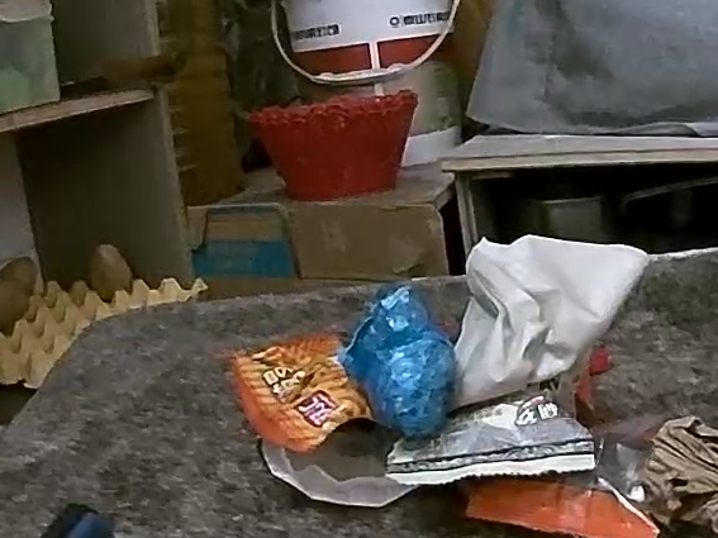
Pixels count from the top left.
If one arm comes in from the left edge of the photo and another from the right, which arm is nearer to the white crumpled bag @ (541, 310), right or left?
right
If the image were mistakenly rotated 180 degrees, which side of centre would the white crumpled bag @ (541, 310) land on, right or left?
left
